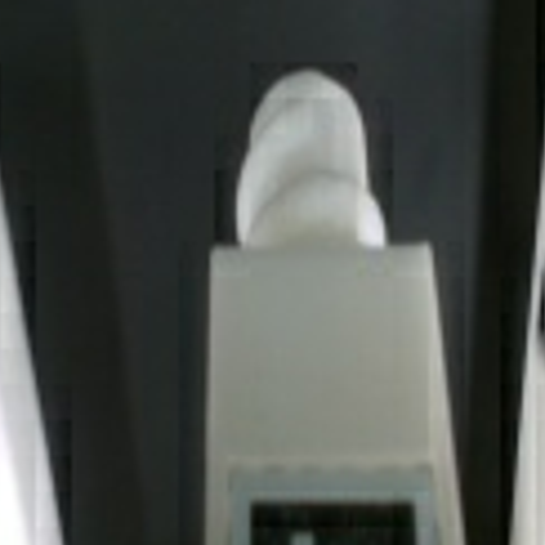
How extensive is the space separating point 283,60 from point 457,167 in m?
0.067

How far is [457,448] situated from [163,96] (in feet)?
0.469

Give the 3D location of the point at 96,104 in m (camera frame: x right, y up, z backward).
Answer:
(-0.058, 0.031, -0.235)

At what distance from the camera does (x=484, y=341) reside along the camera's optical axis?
0.893ft

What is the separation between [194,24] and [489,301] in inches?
4.91

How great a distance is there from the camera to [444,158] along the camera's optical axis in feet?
0.818

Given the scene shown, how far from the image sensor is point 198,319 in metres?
0.260

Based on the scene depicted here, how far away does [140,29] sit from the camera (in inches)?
9.01

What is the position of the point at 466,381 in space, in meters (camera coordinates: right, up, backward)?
(0.077, -0.024, -0.277)

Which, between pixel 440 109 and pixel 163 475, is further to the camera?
pixel 163 475

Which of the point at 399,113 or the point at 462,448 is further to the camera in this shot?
the point at 462,448

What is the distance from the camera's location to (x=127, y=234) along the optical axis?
24.8 cm

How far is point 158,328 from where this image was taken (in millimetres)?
260

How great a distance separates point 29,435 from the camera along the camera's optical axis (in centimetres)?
25.2

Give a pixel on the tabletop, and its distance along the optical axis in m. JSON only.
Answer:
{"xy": [444, 113], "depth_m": 0.245}

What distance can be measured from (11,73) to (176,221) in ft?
0.192

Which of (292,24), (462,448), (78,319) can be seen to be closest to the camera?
(292,24)

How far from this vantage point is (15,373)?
0.244 metres
